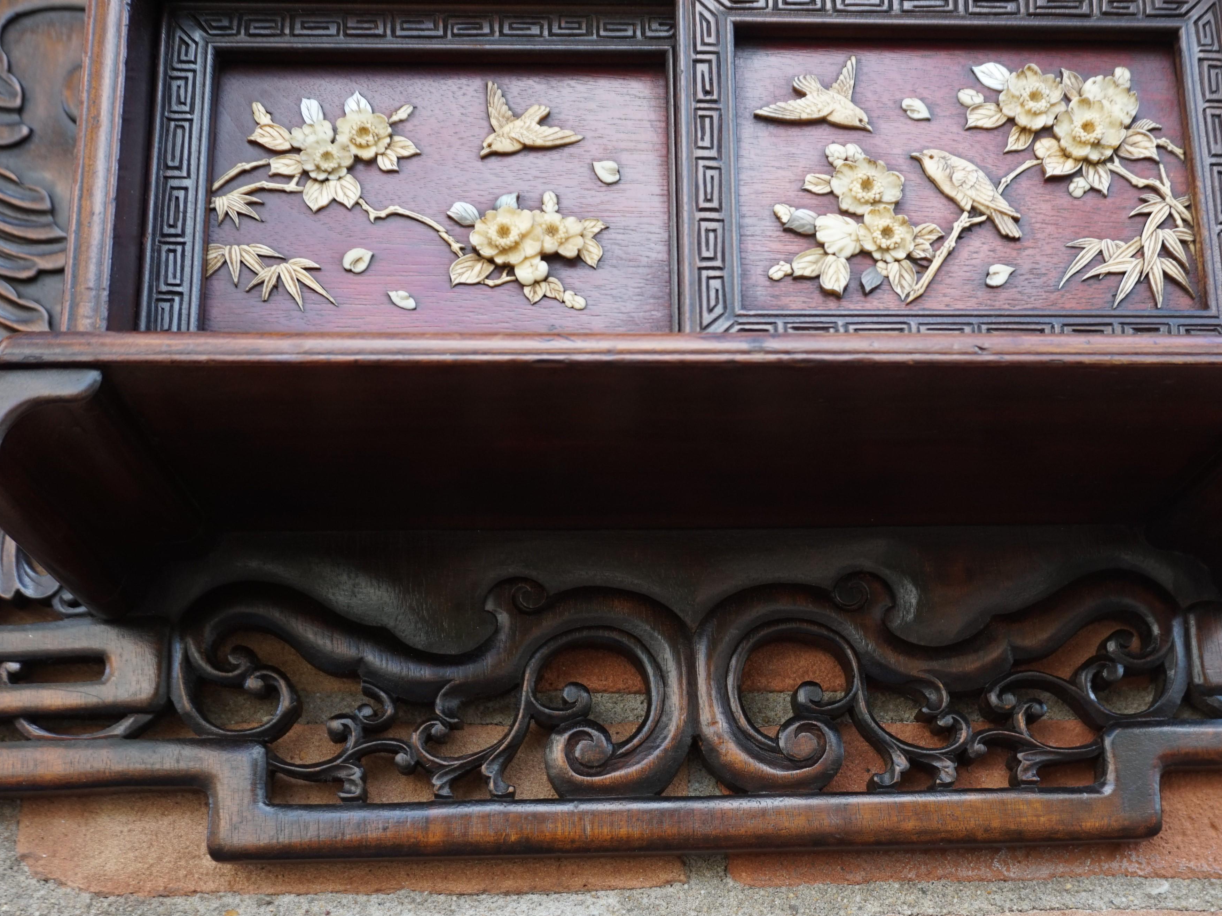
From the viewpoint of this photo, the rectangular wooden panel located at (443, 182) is 61.0 centimetres away.
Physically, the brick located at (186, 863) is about 20.4 centimetres in length.
